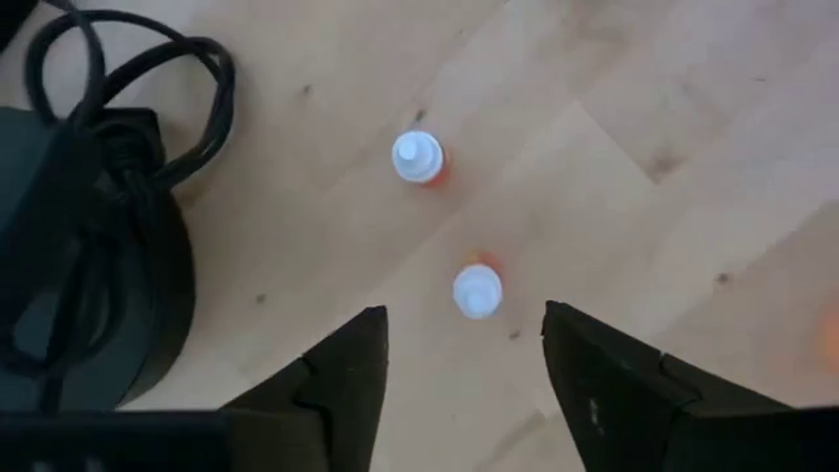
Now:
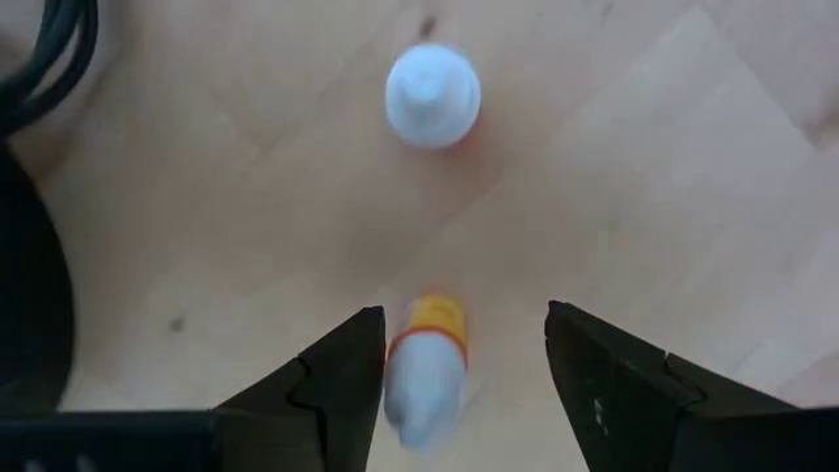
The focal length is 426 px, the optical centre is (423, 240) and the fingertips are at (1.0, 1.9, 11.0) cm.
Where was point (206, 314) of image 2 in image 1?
[282, 292]
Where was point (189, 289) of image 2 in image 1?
[272, 275]
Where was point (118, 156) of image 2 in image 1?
[235, 192]
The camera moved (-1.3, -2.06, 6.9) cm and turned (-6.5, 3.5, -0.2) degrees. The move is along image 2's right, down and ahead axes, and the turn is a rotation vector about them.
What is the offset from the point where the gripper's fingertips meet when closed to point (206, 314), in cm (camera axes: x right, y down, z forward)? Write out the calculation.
Same point in image 1: (282, 292)
Lens distortion: small
Without the rotation = (282, 292) rotated by (6.5, -3.5, 0.2) degrees = (254, 243)
Parallax in y = 243 - 314 = -71 px
Pixels from centre = 243 - 240 = 3 px
Depth = (focal length * move down - pixels from centre * move ahead) / parallax = (426 * (-2.06) - 3 * 6.9) / (-71) = (-877.56 - 20.7) / (-71) = -898.26 / (-71) = 12.7 cm
Right of the camera = (x - centre x) * depth / focal length = (206 - 423) * 12.7 / 426 = -6.5 cm
Down from the camera = (y - centre y) * depth / focal length = (314 - 240) * 12.7 / 426 = 2.2 cm
Offset = (right, down, depth) - fingertips = (-6.5, 2.2, 12.7) - (1.0, 1.9, 11.0) = (-7.5, 0.3, 1.7) cm
Between the fingers? no
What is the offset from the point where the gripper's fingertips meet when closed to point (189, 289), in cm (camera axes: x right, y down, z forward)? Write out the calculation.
Same point in image 1: (272, 275)
Lens distortion: small
Without the rotation = (272, 275) rotated by (6.5, -3.5, 0.2) degrees = (242, 226)
Parallax in y = 226 - 289 = -63 px
Pixels from centre = 226 - 240 = -14 px
Depth = (focal length * move down - pixels from centre * move ahead) / parallax = (426 * (-2.06) - (-14) * 6.9) / (-63) = (-877.56 - (-96.6)) / (-63) = -780.96 / (-63) = 12.4 cm
Right of the camera = (x - centre x) * depth / focal length = (189 - 423) * 12.4 / 426 = -6.8 cm
Down from the camera = (y - centre y) * depth / focal length = (289 - 240) * 12.4 / 426 = 1.4 cm
Offset = (right, down, depth) - fingertips = (-6.8, 1.4, 12.4) - (1.0, 1.9, 11.0) = (-7.8, -0.5, 1.4) cm
Between the fingers? no
